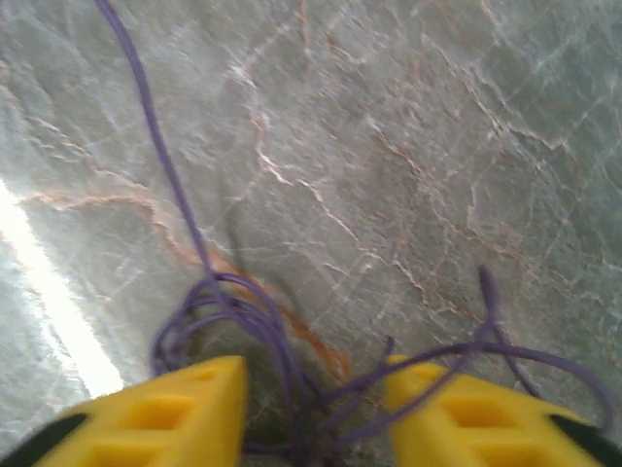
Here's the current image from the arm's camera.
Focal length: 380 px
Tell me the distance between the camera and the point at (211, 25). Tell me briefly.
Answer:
The depth of the point at (211, 25) is 10.0 centimetres.
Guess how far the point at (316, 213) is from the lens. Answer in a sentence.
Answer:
From the viewpoint of this photo, the point at (316, 213) is 10.4 centimetres away.
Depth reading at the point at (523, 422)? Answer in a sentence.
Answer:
The distance from the camera to the point at (523, 422) is 6.1 centimetres.
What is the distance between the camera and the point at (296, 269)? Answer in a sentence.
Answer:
Seen from the camera, the point at (296, 269) lies at a depth of 10.3 centimetres.
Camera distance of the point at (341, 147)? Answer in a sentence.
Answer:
The distance from the camera to the point at (341, 147) is 10.5 centimetres.
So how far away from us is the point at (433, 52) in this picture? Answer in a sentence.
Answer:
In camera coordinates, the point at (433, 52) has a depth of 11.1 centimetres.
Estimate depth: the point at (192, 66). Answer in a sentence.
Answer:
The z-distance from the camera to the point at (192, 66) is 9.9 centimetres.
